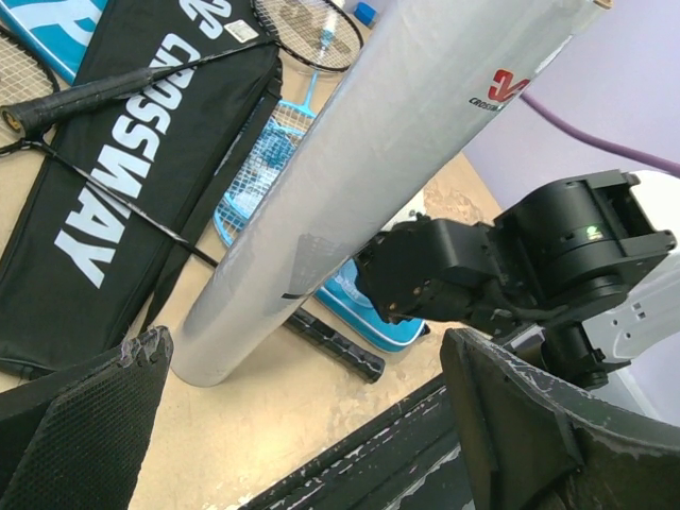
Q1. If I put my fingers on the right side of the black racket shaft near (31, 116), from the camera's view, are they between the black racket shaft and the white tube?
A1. yes

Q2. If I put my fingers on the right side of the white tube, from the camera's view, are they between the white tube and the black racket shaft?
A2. no

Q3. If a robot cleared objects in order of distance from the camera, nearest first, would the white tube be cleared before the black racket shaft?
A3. yes

